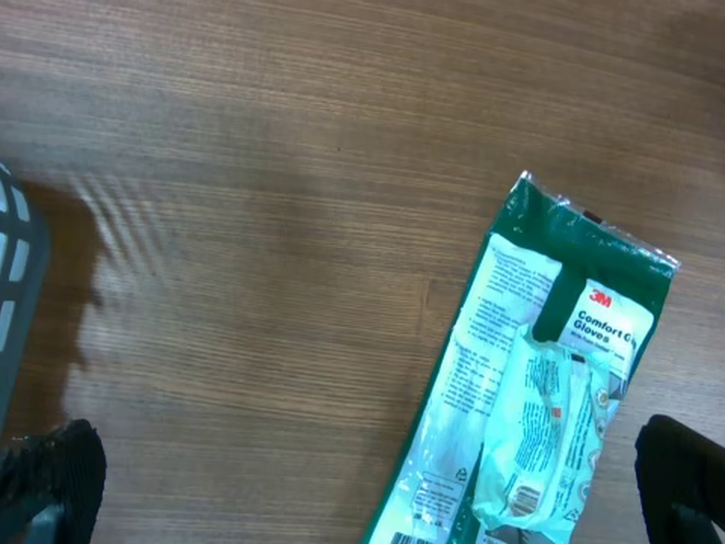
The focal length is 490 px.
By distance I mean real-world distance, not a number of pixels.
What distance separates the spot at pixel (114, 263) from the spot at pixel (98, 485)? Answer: ~0.241 m
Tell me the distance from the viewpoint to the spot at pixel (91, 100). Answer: ~0.312 m
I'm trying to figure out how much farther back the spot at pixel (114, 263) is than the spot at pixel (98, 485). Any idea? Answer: ~0.213 m
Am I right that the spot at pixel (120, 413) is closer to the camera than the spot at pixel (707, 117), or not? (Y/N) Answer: Y
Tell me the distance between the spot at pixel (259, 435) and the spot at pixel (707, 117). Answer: ~0.397 m
